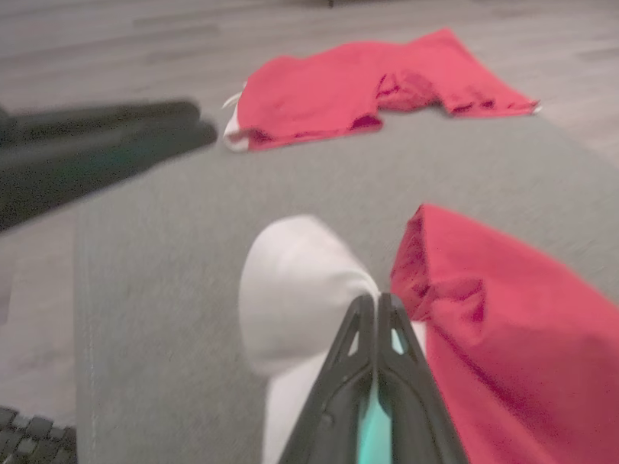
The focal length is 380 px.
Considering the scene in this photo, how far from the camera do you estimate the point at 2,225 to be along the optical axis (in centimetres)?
13.0

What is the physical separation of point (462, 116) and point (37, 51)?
1.802m

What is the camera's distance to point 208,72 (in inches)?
55.96

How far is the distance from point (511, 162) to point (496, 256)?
0.204 metres

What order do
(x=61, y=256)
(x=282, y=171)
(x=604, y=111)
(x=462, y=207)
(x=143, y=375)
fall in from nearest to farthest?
(x=143, y=375), (x=462, y=207), (x=282, y=171), (x=61, y=256), (x=604, y=111)

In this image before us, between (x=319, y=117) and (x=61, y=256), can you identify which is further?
(x=61, y=256)

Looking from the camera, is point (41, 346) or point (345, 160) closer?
point (345, 160)

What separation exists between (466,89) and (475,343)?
35.9 cm

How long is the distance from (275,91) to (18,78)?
1470mm

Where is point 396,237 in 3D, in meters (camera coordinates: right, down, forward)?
(0.063, 0.004, 0.271)

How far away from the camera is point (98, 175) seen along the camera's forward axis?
13.9 centimetres

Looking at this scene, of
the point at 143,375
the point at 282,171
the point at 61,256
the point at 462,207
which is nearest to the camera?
the point at 143,375

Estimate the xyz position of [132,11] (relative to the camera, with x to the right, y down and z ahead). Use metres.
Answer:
(-0.782, -0.981, 1.920)

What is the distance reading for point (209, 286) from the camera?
26.8cm

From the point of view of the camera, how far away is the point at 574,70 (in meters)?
1.350

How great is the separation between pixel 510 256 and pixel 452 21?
75.32 inches

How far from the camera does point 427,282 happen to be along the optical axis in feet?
0.607

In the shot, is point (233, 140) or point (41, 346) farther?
point (41, 346)

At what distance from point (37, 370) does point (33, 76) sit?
128.4cm

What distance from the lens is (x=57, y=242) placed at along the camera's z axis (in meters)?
0.765

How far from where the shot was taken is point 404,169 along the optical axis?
33.3cm

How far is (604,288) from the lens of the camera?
0.717 ft

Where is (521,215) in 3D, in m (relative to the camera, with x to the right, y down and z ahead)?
(0.166, -0.014, 0.277)
